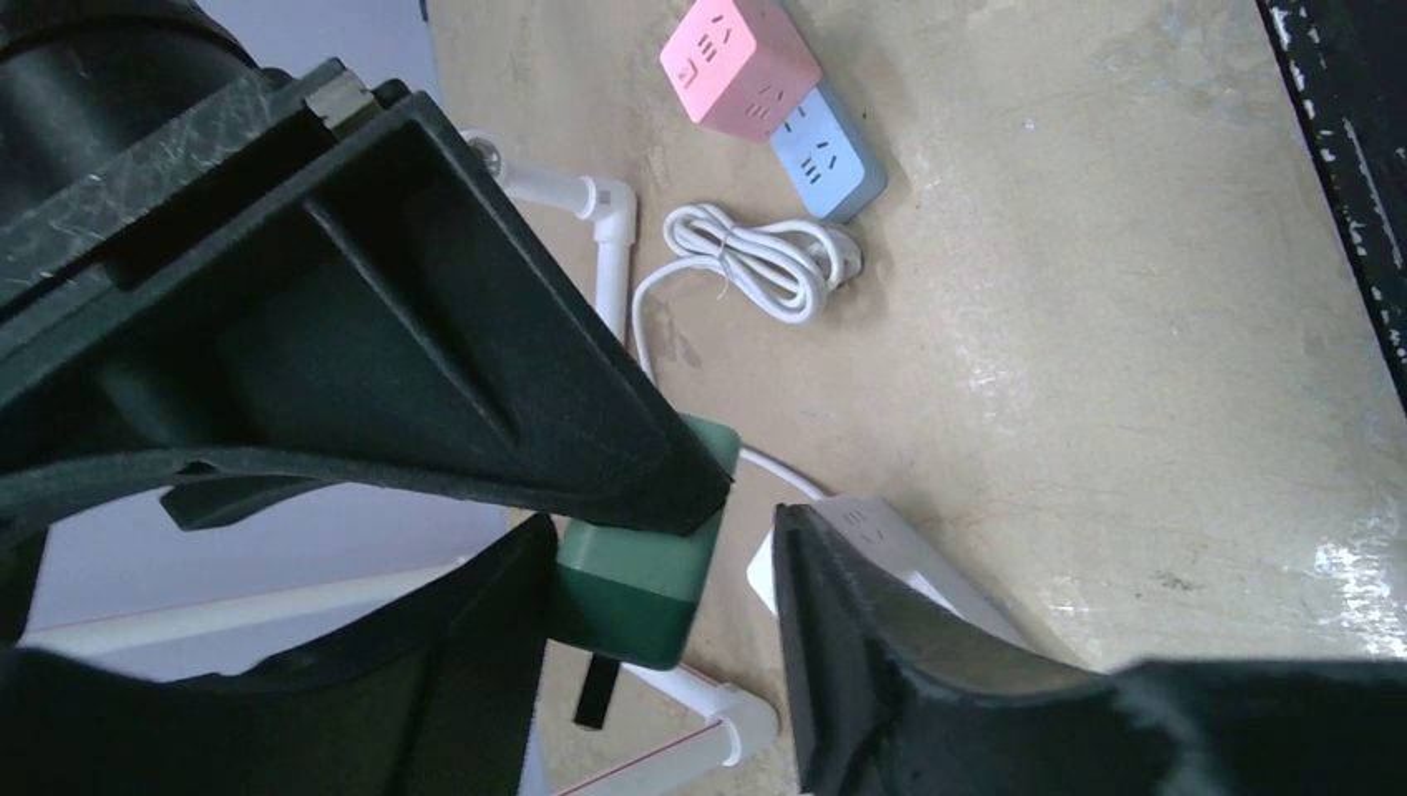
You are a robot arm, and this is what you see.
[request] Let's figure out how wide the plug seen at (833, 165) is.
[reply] ~48mm
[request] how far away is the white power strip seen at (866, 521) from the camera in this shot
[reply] ~380mm
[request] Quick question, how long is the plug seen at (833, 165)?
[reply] ~74mm
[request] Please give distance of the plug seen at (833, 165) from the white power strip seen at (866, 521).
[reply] ~205mm
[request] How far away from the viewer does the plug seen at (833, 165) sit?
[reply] ~414mm
